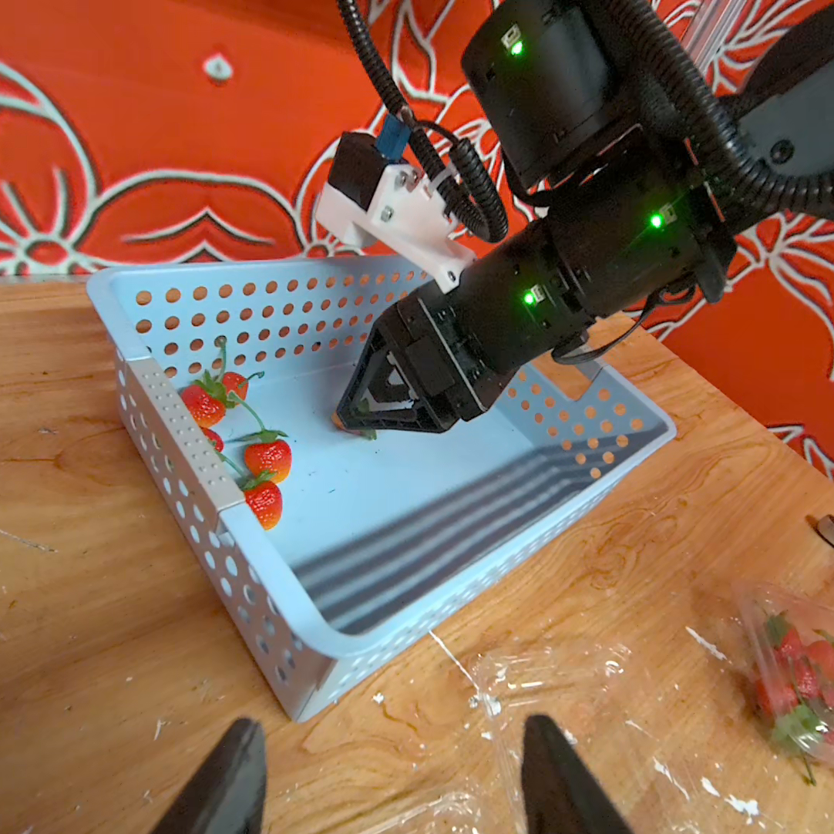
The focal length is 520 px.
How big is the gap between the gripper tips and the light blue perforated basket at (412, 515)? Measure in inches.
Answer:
8.8
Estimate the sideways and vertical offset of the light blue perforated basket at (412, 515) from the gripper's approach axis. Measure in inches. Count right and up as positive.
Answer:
[0.5, -3.5]
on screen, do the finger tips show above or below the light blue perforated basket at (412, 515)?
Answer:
below
